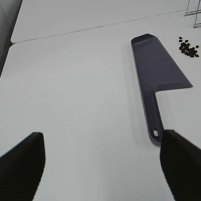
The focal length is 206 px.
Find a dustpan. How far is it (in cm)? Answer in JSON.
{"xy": [158, 71], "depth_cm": 50.0}
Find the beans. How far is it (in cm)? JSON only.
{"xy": [191, 52], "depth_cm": 52.7}
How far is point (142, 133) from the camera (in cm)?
39.7
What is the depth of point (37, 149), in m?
0.11
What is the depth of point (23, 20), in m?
0.77
